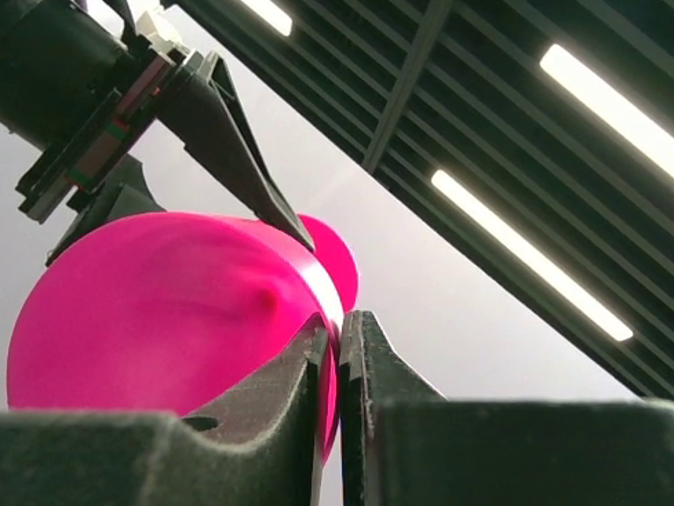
the spot at pixel [352, 131] depth value:
2927 mm
the spot at pixel [179, 377] depth value:
131 mm
the spot at pixel [462, 167] depth value:
2566 mm
the spot at pixel [426, 281] depth value:
788 mm
the spot at pixel [65, 323] depth value:
128 mm
the spot at pixel [626, 341] depth value:
2665 mm
the spot at pixel [167, 326] z-depth:
132 mm
the spot at pixel [167, 326] / the spot at pixel [352, 131] distance:
2877 mm
